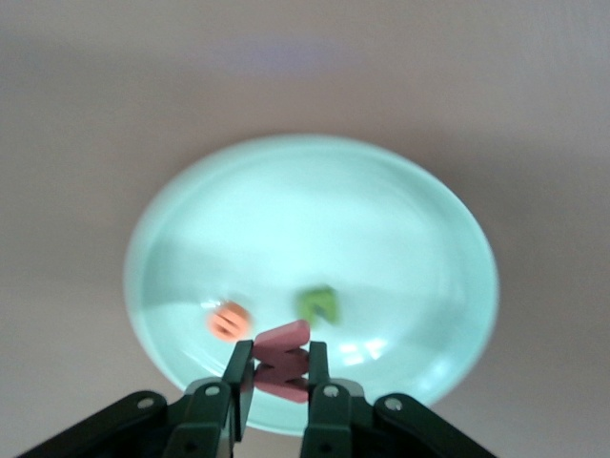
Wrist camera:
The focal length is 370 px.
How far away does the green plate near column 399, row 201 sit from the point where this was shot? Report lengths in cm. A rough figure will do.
19 centimeters.
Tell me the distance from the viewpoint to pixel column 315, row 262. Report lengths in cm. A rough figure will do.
21 centimeters.
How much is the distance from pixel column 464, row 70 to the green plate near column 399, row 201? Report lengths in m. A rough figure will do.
0.07 meters.
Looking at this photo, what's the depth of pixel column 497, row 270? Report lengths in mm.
215 millimeters.
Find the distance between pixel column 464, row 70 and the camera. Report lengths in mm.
169 millimeters.
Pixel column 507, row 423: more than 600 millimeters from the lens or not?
No.
